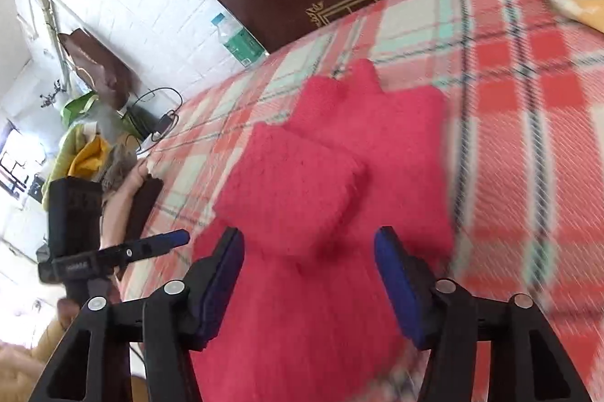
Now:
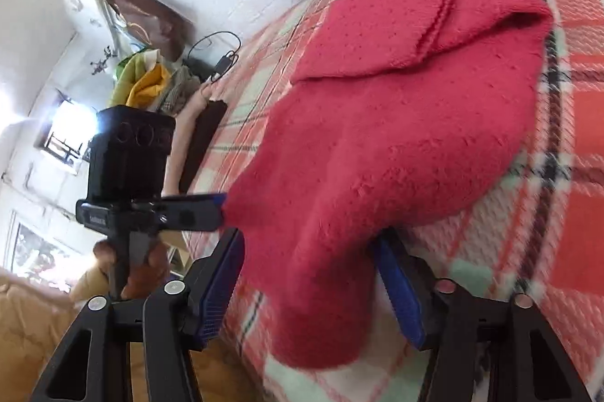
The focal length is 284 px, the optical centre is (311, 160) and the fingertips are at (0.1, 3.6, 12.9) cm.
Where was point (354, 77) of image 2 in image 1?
[262, 248]
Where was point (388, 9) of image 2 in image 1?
[297, 169]
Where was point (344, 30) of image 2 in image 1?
[260, 179]
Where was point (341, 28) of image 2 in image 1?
[258, 175]
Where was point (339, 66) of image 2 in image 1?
[251, 227]
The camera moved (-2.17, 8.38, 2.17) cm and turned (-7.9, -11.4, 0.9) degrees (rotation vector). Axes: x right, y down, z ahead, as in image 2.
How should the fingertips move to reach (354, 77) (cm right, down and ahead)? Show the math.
Same point in image 1: (262, 248)
Lens distortion: small
With the camera's turn undone = (262, 248) rotated by (7.9, 11.4, -0.9) degrees = (321, 206)
Parallax in y = 206 - 77 = 129 px
Pixels from centre = 206 - 160 = 46 px
Depth = (focal length * move down - pixels from centre * move ahead) / parallax = (284 * 8.38 - 46 * 2.17) / 129 = (2379.92 - 99.82) / 129 = 2280.1 / 129 = 17.7 cm
Right of the camera ≈ 2.8 cm
Down from the camera ≈ -5.4 cm
Offset = (right, down, depth) - fingertips = (2.8, -5.4, 17.7) - (0.1, 3.6, 12.9) = (2.7, -9.0, 4.8) cm
Between the fingers? no
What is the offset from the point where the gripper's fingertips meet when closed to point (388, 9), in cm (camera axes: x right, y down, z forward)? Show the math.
Same point in image 1: (297, 169)
Lens distortion: too large to triangulate
Estimated depth ≈ 16.7 cm
Right of the camera ≈ 5.3 cm
Down from the camera ≈ -10.3 cm
Offset = (right, down, depth) - fingertips = (5.3, -10.3, 16.7) - (0.1, 3.6, 12.9) = (5.2, -13.9, 3.8) cm
Between the fingers? no
